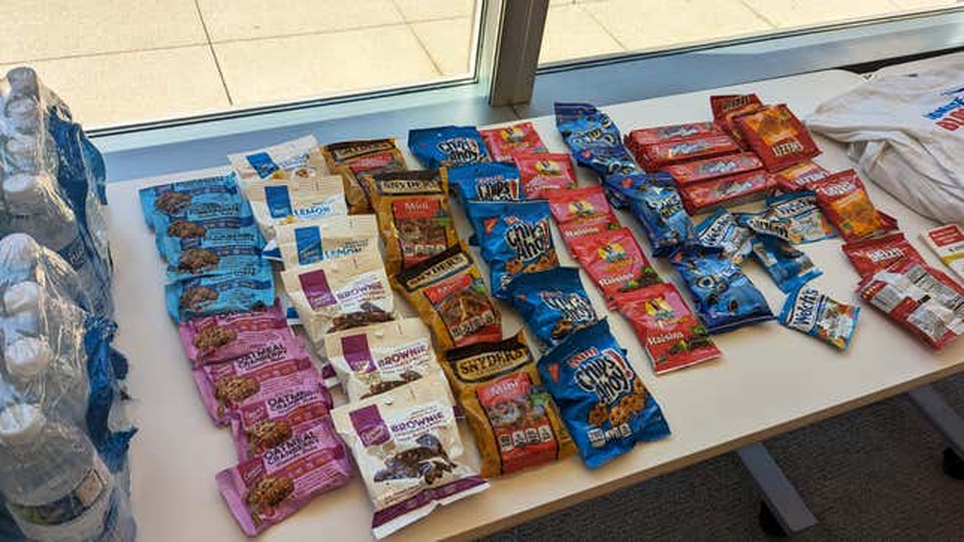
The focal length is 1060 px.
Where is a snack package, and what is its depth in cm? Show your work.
Pixel: (600, 396)
Opposite edges: (568, 339), (631, 448)
Size in pixels = sqrt((631 - 568)**2 + (448 - 339)**2) = 126 px
Actual size ~ 13.6 cm
Distance from the camera = focal length * actual size / size in pixels = 1060 * 13.6 / 126 = 114.4 cm
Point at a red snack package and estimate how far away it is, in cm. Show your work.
Pixel: (667, 327)
Opposite edges: (631, 291), (700, 362)
Size in pixels = sqrt((700 - 631)**2 + (362 - 291)**2) = 99 px
Actual size ~ 11.5 cm
Distance from the camera = focal length * actual size / size in pixels = 1060 * 11.5 / 99 = 123.1 cm
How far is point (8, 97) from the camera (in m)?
1.095
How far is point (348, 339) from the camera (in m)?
1.152
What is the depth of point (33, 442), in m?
0.880
